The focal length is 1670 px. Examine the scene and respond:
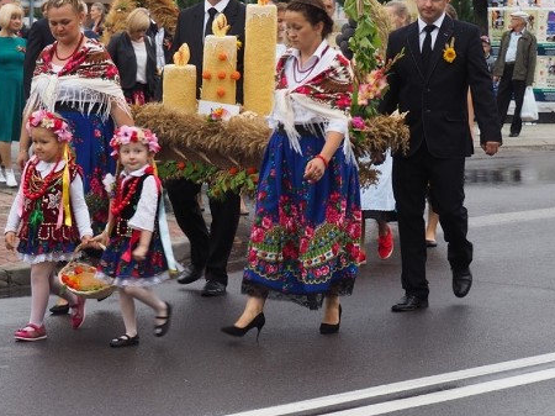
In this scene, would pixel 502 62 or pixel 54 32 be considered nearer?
pixel 54 32

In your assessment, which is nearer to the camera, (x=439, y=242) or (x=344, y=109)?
(x=344, y=109)

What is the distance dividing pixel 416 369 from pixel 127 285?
172cm

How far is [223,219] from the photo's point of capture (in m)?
11.2

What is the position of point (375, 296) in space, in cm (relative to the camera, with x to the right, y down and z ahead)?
(65, 59, 1114)

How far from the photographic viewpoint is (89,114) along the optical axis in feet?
32.5

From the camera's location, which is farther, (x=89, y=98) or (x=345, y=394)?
(x=89, y=98)

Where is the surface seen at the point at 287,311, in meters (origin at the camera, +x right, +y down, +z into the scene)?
(0.07, 0.66, 10.61)

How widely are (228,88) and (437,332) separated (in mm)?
2215

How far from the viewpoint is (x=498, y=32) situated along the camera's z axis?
91.6 ft

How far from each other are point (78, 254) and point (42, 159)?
1.89 feet

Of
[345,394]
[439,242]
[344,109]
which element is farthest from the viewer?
[439,242]

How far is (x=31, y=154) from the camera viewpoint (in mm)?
9819

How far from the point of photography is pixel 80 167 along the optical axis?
9.88 m

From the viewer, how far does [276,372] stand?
857cm

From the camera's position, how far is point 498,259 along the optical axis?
12.7 metres

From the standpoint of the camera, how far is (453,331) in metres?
9.77

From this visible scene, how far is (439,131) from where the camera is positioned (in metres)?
10.6

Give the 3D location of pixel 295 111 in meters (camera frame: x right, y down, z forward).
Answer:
(0.10, -0.55, 9.49)

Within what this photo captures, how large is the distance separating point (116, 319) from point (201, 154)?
1218 millimetres

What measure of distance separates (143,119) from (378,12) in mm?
2932

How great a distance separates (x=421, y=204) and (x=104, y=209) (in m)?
2.10

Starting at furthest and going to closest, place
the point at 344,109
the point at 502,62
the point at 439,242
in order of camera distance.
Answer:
the point at 502,62 > the point at 439,242 > the point at 344,109
